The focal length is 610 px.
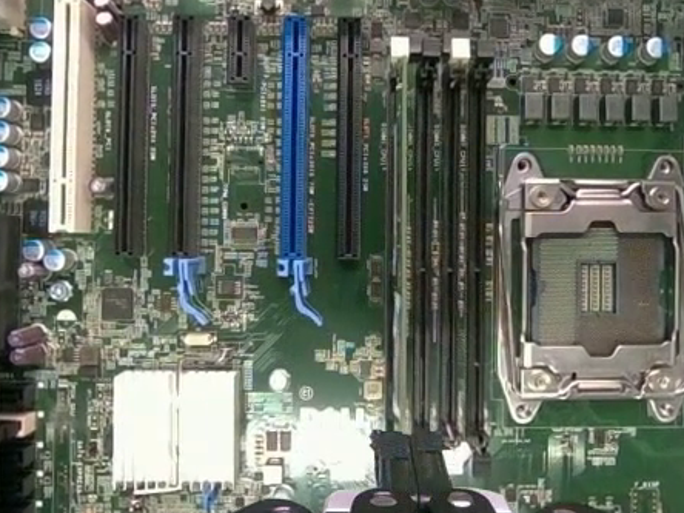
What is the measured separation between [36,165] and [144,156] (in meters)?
0.04

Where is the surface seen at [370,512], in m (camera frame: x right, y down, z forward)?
(0.005, 0.040, 0.097)

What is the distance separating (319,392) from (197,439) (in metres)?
0.05

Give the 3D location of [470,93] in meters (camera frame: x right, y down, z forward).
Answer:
(0.049, -0.062, 0.226)

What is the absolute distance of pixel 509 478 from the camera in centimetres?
23.3

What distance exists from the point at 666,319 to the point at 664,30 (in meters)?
0.11

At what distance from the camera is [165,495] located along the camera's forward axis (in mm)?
237

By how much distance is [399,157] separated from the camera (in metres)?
0.23

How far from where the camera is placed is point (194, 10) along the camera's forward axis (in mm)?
232

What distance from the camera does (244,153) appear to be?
233 millimetres

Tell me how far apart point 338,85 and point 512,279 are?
0.325ft

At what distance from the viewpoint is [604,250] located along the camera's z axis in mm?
226

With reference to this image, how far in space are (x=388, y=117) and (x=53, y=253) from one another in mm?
134

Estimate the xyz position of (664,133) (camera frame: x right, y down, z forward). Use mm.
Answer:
(126, -48, 227)

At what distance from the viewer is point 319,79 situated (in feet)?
0.76

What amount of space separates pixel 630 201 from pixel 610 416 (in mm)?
83

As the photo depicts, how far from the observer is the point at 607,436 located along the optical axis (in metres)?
0.23

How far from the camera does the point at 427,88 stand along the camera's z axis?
0.23m
